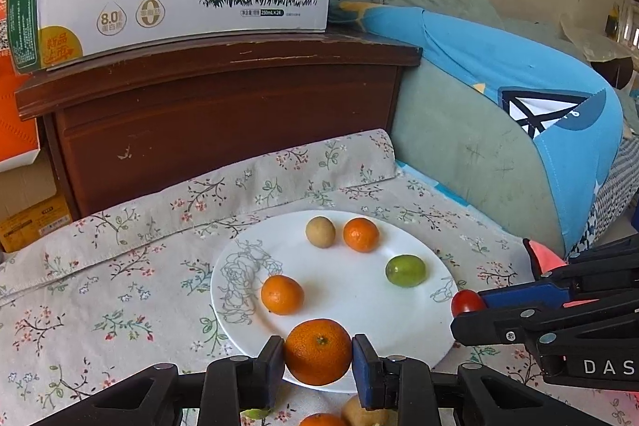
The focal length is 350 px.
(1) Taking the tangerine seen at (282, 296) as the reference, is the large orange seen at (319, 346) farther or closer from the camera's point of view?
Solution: closer
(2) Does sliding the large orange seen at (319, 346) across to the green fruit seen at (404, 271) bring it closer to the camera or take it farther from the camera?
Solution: farther
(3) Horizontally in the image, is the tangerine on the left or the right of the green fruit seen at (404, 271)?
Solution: left
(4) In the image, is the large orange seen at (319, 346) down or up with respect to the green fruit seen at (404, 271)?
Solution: down
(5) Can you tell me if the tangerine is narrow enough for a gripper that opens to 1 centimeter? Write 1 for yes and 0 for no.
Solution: 0
